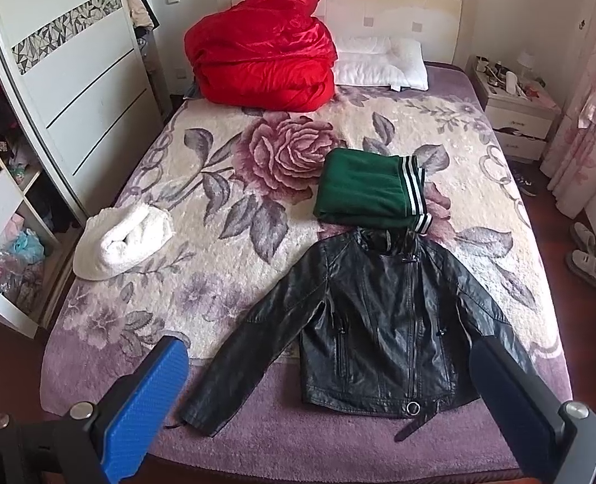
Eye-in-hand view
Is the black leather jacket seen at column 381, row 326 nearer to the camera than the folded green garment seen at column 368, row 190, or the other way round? the black leather jacket
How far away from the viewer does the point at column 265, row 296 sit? 71.2 centimetres
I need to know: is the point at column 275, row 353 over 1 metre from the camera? no
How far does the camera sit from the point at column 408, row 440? 50.6 centimetres
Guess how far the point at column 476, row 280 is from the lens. 68.6 centimetres
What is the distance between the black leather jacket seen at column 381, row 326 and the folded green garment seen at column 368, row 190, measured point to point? 33.7 centimetres
